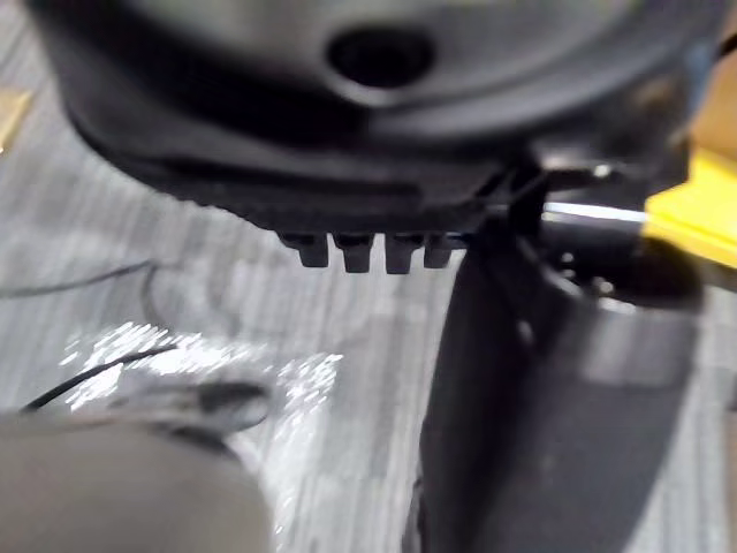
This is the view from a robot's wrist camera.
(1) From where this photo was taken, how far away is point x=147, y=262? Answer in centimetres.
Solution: About 58 cm from the camera.
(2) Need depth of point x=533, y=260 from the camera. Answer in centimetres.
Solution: 5 cm from the camera.
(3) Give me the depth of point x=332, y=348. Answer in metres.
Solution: I'd say 0.62 m.
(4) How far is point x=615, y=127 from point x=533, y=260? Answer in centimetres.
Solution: Just about 2 cm.
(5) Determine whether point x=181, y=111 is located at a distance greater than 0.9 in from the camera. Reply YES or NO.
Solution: YES
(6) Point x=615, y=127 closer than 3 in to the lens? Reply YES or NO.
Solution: YES
